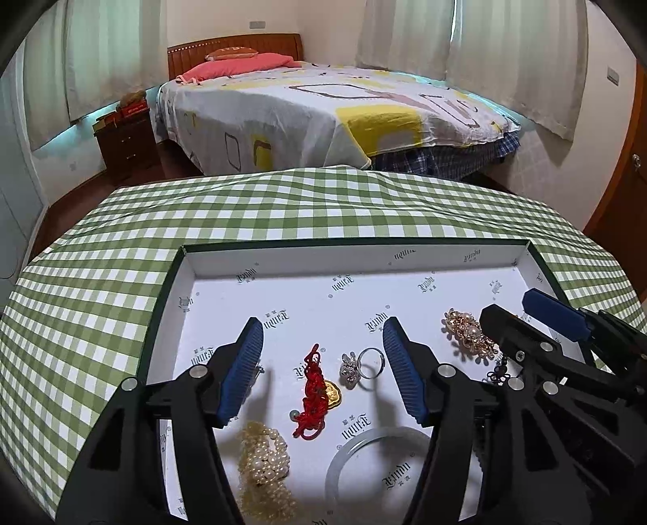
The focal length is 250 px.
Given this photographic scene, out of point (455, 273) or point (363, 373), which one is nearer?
point (363, 373)

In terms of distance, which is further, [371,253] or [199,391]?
[371,253]

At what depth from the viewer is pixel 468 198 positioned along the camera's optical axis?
34.2 cm

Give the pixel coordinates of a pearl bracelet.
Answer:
(263, 456)

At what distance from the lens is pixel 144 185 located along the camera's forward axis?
35.5 cm

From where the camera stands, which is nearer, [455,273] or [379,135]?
[455,273]

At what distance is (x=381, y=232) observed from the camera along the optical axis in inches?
8.93

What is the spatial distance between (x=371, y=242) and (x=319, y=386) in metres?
0.11

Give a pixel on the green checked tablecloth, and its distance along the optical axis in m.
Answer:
[324,210], 0.252 m

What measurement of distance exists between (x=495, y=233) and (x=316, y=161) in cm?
28.8

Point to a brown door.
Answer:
[623,170]

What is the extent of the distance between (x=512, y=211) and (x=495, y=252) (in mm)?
226

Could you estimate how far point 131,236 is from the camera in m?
0.22

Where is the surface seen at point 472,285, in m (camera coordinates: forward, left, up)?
(0.195, -0.133, -0.022)

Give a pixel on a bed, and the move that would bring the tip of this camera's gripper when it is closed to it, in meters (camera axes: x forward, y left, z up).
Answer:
[324, 109], offset (0.215, -0.001, 0.276)

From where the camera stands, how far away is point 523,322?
0.09 m

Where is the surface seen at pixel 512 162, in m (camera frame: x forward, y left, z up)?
(1.147, -1.185, 0.619)

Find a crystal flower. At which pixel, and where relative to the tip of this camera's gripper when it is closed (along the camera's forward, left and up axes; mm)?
(360, 366), offset (18, -24, -32)

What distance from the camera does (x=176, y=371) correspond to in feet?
0.44

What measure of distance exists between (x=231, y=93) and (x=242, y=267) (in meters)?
0.60

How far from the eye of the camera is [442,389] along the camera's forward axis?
0.216ft

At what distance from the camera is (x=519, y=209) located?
342 millimetres

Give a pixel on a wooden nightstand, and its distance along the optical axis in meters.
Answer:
(125, 141), 1.205 meters
